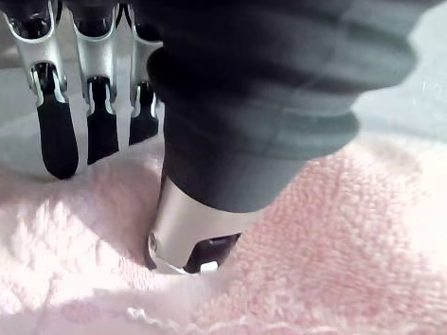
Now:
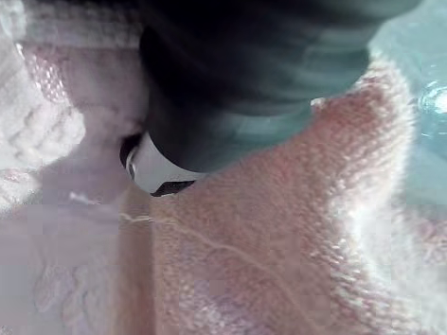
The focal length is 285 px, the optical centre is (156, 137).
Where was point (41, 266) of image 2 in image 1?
out of view
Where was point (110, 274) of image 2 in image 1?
out of view
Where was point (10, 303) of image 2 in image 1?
out of view
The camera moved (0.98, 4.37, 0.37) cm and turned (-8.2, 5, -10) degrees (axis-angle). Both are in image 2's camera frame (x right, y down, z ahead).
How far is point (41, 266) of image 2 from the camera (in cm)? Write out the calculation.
In image 1: out of view, so can't triangulate
Estimated depth ≈ 15.2 cm
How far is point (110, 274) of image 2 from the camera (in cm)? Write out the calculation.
In image 1: out of view, so can't triangulate
Estimated depth ≈ 16.2 cm
